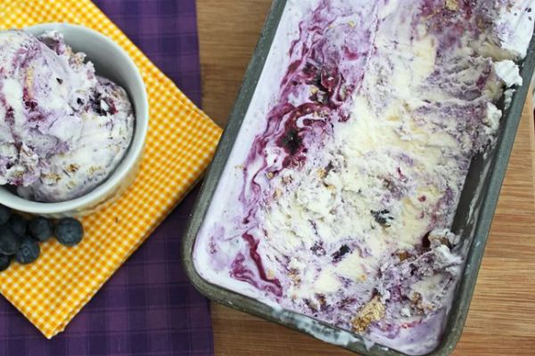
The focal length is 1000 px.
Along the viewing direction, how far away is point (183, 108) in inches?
Somewhere near 19.7 in.
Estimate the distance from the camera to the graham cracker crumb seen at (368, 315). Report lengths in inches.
Looks like 17.1 in.
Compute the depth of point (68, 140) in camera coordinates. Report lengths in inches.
Around 17.1 in.
